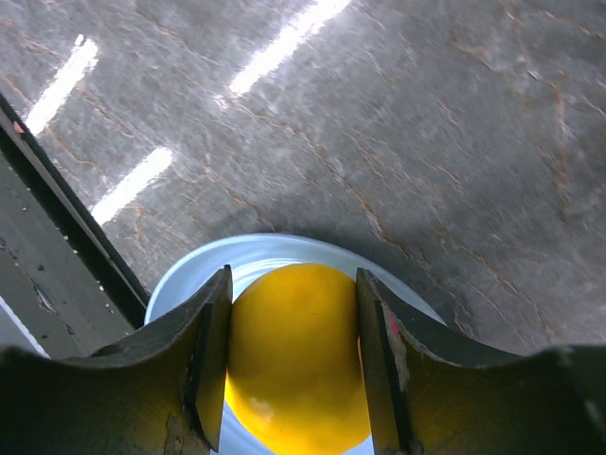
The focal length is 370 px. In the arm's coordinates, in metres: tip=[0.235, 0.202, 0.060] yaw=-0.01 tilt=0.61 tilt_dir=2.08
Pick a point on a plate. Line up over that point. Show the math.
Plate: pixel (253, 255)
Where the gripper would land: (296, 280)
Offset right in the image ≈ -0.037 m
Offset up in the image ≈ -0.008 m, ignoring height (the point only appears above the landing spot because of the viewpoint)
Image right, in the arm's axes = (cos(yaw), sin(yaw)) = (cos(-0.01), sin(-0.01)) = (1.000, -0.010)
Image up, in the arm's axes = (-sin(yaw), cos(yaw)) = (0.010, 1.000)
Move = offset right · image right + offset up · image up = -0.037 · (1.000, -0.010) + (-0.008) · (0.010, 1.000) = (-0.037, -0.008) m
Goal = tip + move = (0.235, 0.202) + (-0.037, -0.008) = (0.198, 0.194) m
Distance to move = √((-0.037)² + (-0.008)²) = 0.038 m
Lined up to begin with (within 0.02 m)? 0.038 ≥ 0.02, so no
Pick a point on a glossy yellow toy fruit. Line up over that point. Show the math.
Glossy yellow toy fruit: pixel (295, 383)
Where the gripper would land: (296, 280)
Offset right in the image ≈ 0.012 m
Offset up in the image ≈ -0.017 m
Image right, in the arm's axes = (cos(yaw), sin(yaw)) = (cos(-0.01), sin(-0.01)) = (1.000, -0.010)
Image up, in the arm's axes = (-sin(yaw), cos(yaw)) = (0.010, 1.000)
Move = offset right · image right + offset up · image up = 0.012 · (1.000, -0.010) + (-0.017) · (0.010, 1.000) = (0.012, -0.017) m
Goal = tip + move = (0.235, 0.202) + (0.012, -0.017) = (0.247, 0.185) m
Distance to move = √(0.012² + (-0.017)²) = 0.021 m
Lined up to begin with (within 0.02 m)? 0.021 ≥ 0.02, so no
